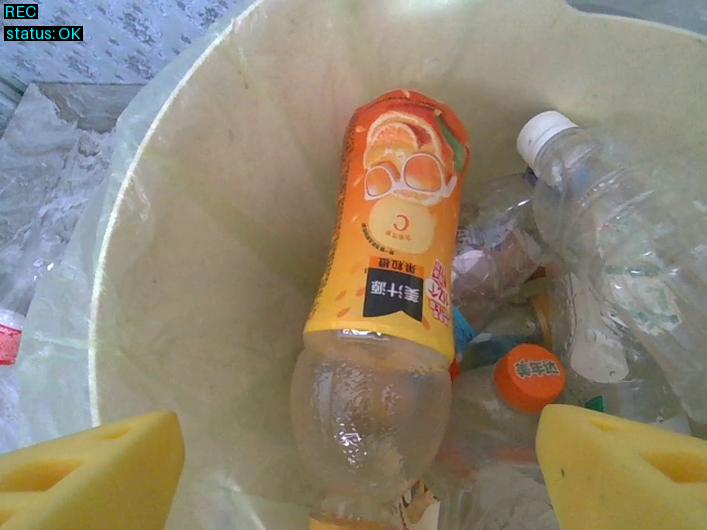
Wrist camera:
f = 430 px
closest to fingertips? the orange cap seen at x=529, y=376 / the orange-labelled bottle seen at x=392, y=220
The orange-labelled bottle.
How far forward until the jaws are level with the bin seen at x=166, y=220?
8.8 cm.
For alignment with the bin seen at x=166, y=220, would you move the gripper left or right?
Left.
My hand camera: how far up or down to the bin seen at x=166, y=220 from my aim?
1.7 cm up.
